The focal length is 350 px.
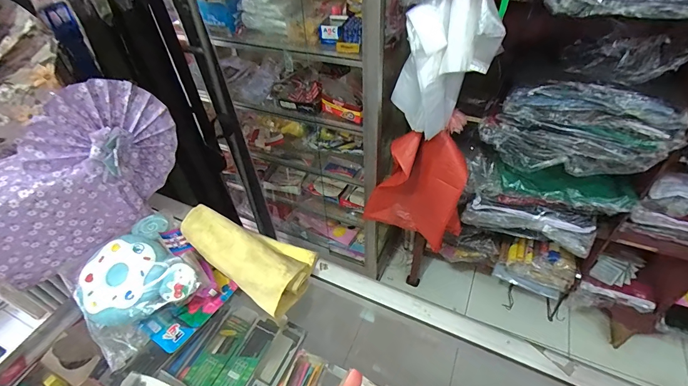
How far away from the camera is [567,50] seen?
91.9 centimetres

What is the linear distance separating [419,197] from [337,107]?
39.1 cm

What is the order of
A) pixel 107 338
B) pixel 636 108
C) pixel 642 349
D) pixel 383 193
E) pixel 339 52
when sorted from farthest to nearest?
pixel 642 349
pixel 383 193
pixel 339 52
pixel 636 108
pixel 107 338

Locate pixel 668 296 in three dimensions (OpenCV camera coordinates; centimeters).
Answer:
(104.6, 33.5, 112.1)

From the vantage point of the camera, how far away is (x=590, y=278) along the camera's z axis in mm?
1207

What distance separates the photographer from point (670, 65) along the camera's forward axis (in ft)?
2.403

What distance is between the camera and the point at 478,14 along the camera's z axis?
67.1cm

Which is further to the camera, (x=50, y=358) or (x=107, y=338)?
(x=50, y=358)

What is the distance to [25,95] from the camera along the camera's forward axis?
415 millimetres

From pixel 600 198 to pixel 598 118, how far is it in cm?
26.1

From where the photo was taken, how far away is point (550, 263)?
1207 millimetres

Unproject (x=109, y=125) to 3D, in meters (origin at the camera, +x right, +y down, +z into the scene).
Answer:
(-0.291, -0.084, 0.433)

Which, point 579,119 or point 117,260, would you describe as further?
point 579,119

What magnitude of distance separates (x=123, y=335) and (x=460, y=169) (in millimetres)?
853

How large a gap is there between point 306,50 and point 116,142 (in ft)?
2.188

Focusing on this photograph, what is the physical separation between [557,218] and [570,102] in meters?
0.365

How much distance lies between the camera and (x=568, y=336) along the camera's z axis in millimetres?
1398

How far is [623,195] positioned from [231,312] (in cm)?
100.3

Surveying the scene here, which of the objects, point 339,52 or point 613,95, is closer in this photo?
point 613,95

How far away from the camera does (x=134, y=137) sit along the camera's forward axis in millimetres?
455

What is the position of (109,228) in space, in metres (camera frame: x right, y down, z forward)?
(-0.317, 0.048, 0.472)

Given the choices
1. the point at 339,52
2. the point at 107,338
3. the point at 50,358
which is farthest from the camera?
the point at 339,52

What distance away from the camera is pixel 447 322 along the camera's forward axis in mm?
404
